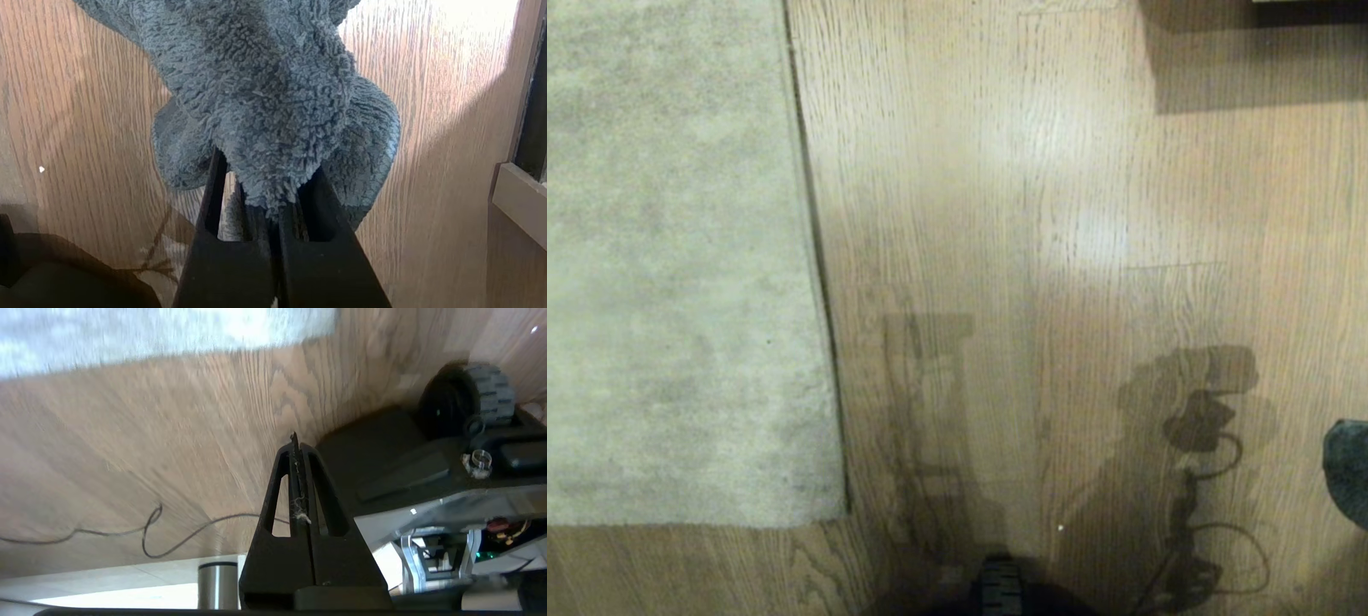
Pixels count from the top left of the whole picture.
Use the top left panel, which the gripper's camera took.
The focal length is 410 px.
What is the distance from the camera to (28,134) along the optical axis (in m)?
0.453

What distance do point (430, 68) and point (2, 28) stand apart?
19.28 inches

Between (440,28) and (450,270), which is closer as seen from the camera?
(440,28)

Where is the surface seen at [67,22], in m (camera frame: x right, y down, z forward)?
(-0.225, -0.143, 0.406)

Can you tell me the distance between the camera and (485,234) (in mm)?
617

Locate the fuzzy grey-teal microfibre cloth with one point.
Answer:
(250, 45)

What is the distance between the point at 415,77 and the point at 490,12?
10.6 centimetres

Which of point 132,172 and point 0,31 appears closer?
point 0,31

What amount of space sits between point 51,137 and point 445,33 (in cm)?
48.0

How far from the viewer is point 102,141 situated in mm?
469

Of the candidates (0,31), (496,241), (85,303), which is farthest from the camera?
(496,241)

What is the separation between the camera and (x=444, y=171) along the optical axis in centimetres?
56.0

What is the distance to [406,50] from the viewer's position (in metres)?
0.478

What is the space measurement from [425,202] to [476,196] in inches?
2.75

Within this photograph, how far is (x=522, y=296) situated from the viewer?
0.683m

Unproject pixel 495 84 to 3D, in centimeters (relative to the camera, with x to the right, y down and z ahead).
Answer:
(26.6, -8.5, 51.4)

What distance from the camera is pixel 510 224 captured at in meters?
0.616

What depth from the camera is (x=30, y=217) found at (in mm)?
501
